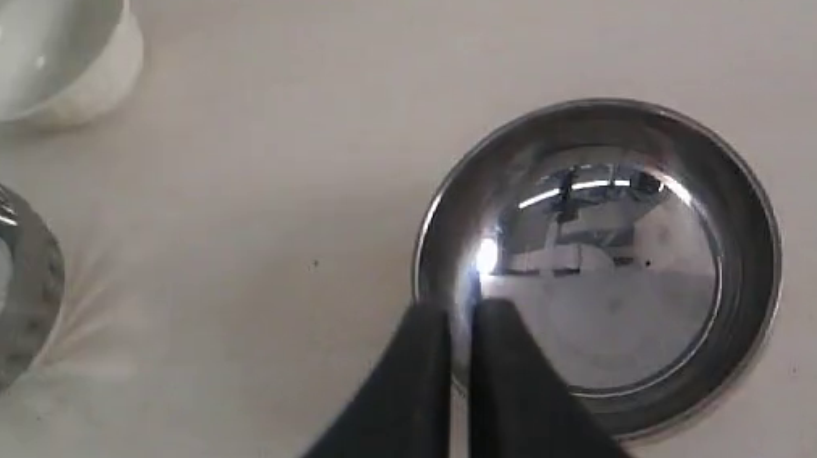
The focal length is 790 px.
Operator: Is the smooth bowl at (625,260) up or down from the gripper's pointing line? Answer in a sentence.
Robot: Shift down.
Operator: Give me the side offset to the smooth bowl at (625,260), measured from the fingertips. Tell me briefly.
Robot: 7.3 centimetres right, approximately.
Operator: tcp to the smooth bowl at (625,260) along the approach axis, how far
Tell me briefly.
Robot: 19.8 centimetres ahead.
